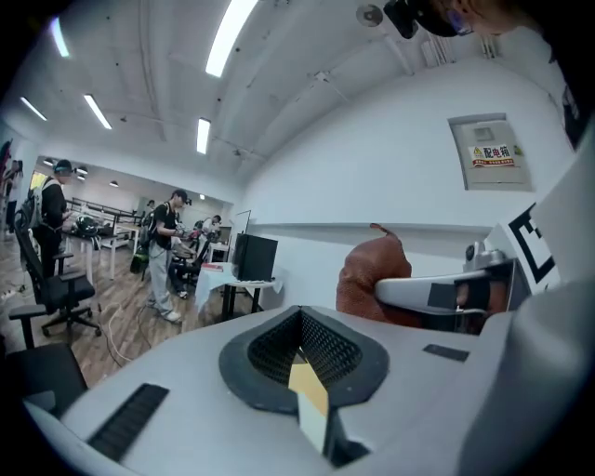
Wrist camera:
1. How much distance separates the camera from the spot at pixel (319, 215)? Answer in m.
1.396 m
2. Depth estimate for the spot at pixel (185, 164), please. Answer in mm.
3225 mm
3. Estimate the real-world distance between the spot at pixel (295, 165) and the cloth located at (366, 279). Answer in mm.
2198 mm
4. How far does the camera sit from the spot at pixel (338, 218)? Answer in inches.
47.1 in
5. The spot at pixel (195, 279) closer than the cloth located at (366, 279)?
Nope
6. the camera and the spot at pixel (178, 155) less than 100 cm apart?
Nope
